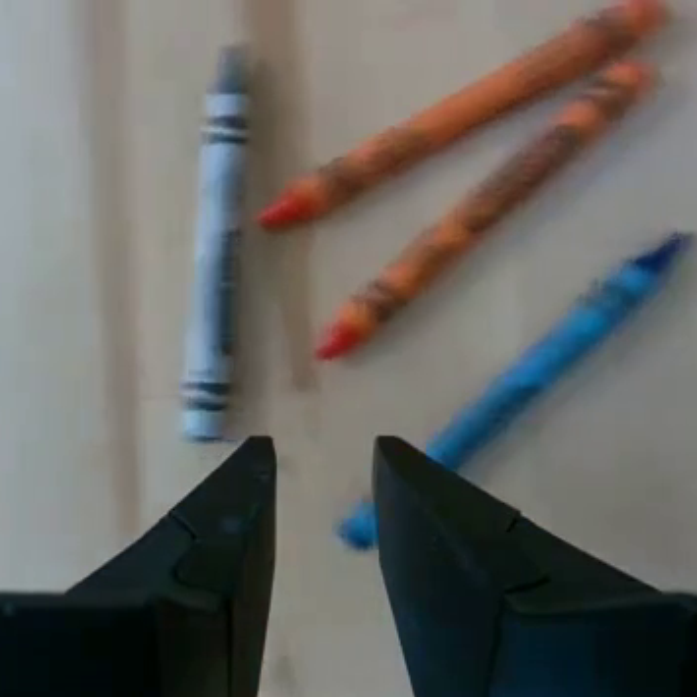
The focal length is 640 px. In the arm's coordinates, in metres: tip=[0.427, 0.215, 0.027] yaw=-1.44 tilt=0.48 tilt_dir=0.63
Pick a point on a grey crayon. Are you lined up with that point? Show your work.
Grey crayon: at (213, 248)
Spot straight below the gripper: (356, 453)
Gap right in the picture ≈ -0.030 m
Gap up in the picture ≈ 0.046 m
Picture right, in the arm's axes = (cos(yaw), sin(yaw)) = (cos(-1.44), sin(-1.44)) = (0.130, -0.991)
Picture up, in the arm's axes = (-sin(yaw), cos(yaw)) = (0.991, 0.130)
Move = gap right × picture right + gap up × picture up = -0.030 × (0.130, -0.991) + 0.046 × (0.991, 0.130) = (0.042, 0.036) m
New position = tip + move = (0.427, 0.215) + (0.042, 0.036) = (0.469, 0.251) m
Length of the move = √(0.042² + 0.036²) = 0.055 m
Lined up (within 0.02 m)? 0.055 ≥ 0.02, so no
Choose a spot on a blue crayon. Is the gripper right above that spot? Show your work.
Blue crayon: at (535, 374)
Spot straight below the gripper: (356, 453)
Gap right in the picture ≈ 0.037 m
Gap up in the picture ≈ 0.016 m
Picture right, in the arm's axes = (cos(yaw), sin(yaw)) = (cos(-1.44), sin(-1.44)) = (0.130, -0.991)
Picture up, in the arm's axes = (-sin(yaw), cos(yaw)) = (0.991, 0.130)
Move = gap right × picture right + gap up × picture up = 0.037 × (0.130, -0.991) + 0.016 × (0.991, 0.130) = (0.021, -0.035) m
New position = tip + move = (0.427, 0.215) + (0.021, -0.035) = (0.448, 0.180) m
Length of the move = √(0.021² + (-0.035)²) = 0.041 m
Lined up (within 0.02 m)? 0.041 ≥ 0.02, so no
